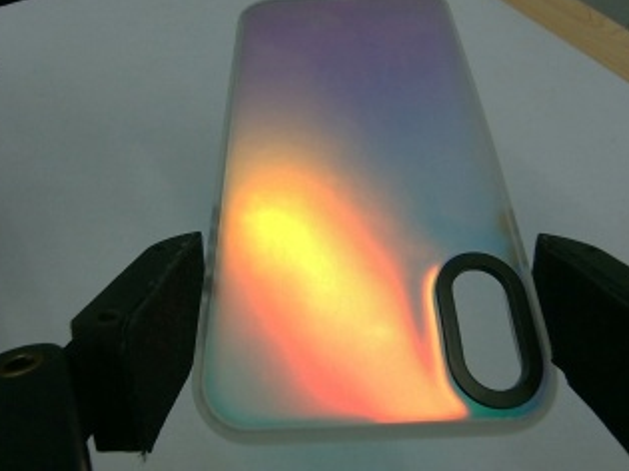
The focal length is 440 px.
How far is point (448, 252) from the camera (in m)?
0.085
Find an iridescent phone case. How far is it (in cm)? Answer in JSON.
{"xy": [366, 210], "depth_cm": 9.0}
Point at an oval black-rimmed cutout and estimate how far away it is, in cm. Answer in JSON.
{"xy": [468, 262], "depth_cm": 8.4}
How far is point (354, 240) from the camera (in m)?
0.087
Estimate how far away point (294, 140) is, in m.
0.101
